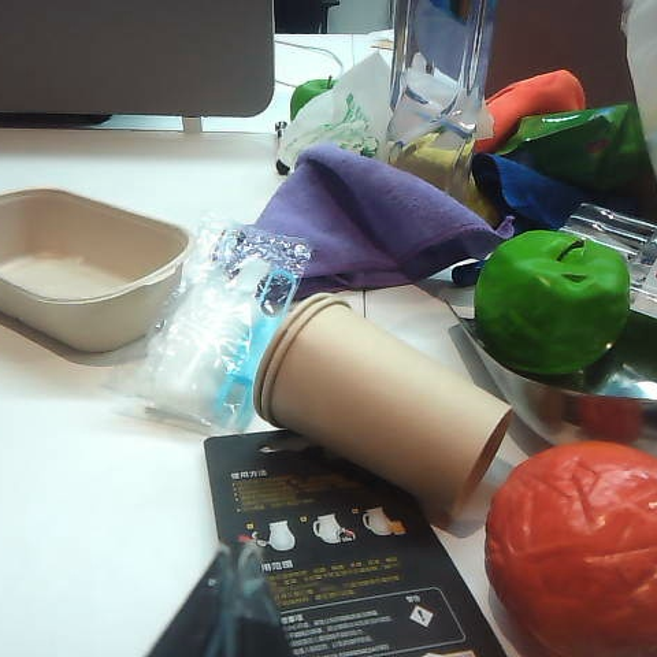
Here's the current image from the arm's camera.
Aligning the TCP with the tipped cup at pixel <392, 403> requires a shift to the right.
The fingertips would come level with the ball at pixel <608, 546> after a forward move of 67 mm.
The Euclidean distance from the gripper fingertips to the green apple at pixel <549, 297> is 270 mm.
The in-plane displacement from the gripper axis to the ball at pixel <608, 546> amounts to 100 mm to the right and 67 mm down.
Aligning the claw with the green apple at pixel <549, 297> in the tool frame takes 136 mm to the right and 61 mm down.
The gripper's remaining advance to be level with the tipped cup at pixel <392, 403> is 148 mm.
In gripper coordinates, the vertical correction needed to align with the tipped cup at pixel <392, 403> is 73 mm down.
